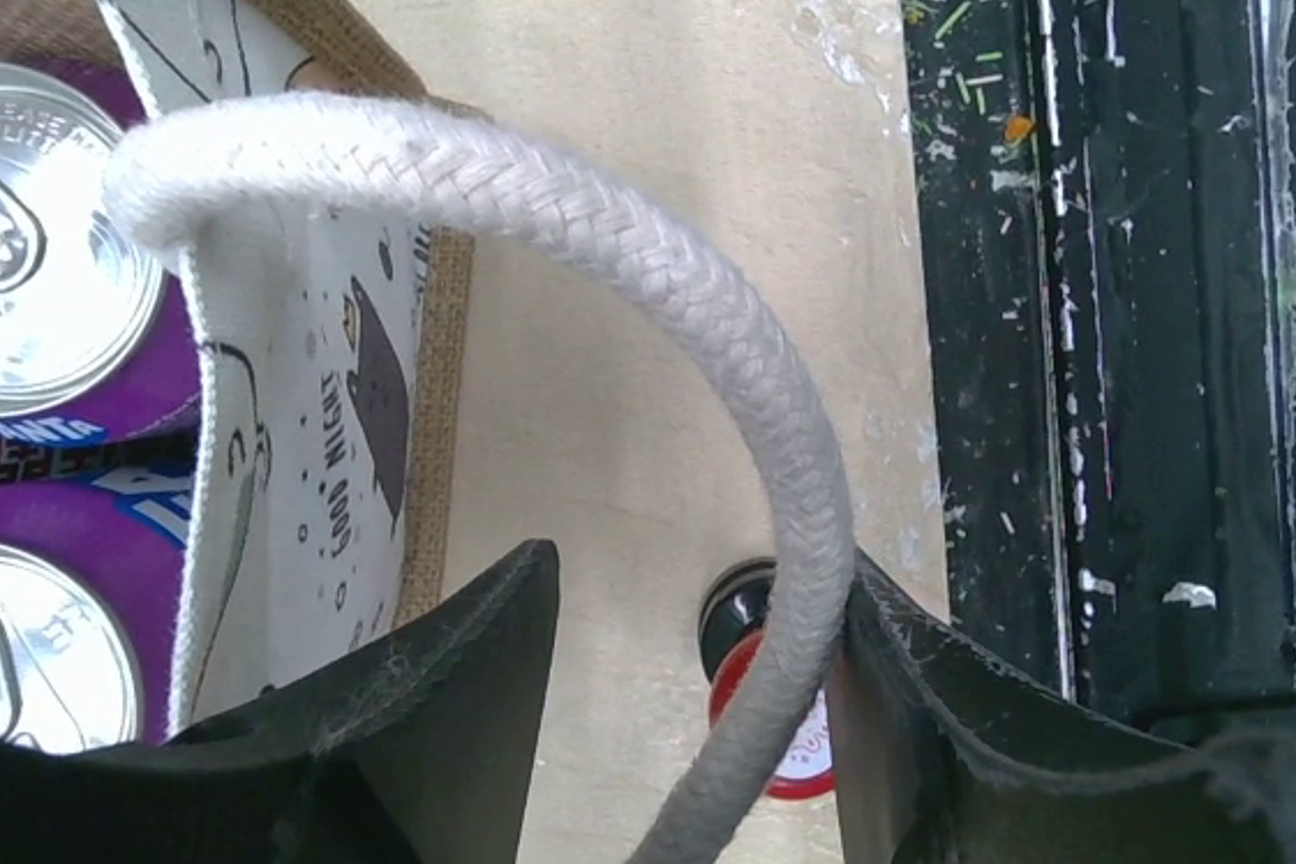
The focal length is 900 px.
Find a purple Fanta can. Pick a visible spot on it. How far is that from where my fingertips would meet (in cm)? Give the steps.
Where the fingertips would meet: at (687, 561), depth ≈ 14.8 cm
Purple Fanta can: at (91, 354), depth ≈ 13.7 cm
Ahead = object depth − fingertip depth = 13.7 − 14.8 = -1.1 cm
Right of the fingertips ≈ -9.2 cm
Down from the fingertips ≈ -3.3 cm
Straight-line distance = √(ahead² + right² + down²) = √((-1.1)² + (-9.2)² + (-3.3)²) = 9.8 cm
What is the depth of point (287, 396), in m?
0.146
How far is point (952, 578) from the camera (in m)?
0.279
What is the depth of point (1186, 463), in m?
0.259
